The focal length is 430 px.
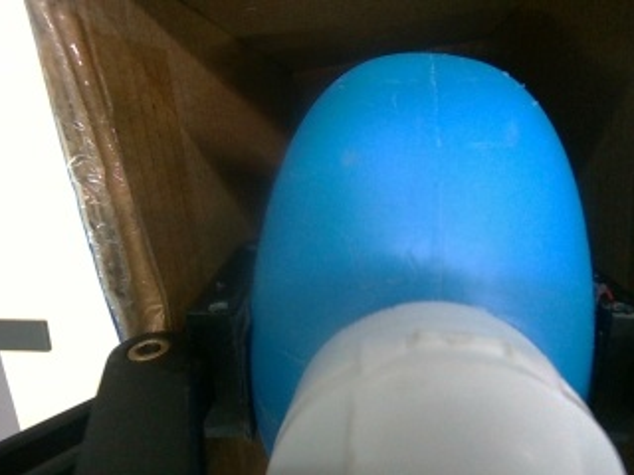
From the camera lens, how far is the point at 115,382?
0.06 metres

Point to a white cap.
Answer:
(442,394)

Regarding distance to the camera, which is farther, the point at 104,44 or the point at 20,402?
the point at 20,402

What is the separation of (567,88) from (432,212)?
0.200 feet

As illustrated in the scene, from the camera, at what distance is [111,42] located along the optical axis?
0.06 m

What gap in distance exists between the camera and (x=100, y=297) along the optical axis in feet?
0.93

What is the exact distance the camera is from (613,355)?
6.9cm

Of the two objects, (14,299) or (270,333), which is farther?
(14,299)

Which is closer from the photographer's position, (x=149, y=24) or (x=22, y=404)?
(x=149, y=24)

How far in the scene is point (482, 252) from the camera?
0.209ft

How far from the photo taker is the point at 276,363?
74mm

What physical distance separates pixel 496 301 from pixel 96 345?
0.29 metres

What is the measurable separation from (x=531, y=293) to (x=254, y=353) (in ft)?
0.16

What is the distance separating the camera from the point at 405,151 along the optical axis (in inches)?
2.56

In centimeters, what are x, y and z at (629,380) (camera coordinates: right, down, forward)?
(5.4, 2.5, 7.0)

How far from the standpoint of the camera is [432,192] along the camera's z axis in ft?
0.21

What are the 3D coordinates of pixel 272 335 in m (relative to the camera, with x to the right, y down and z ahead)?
(-0.007, 0.017, 0.074)
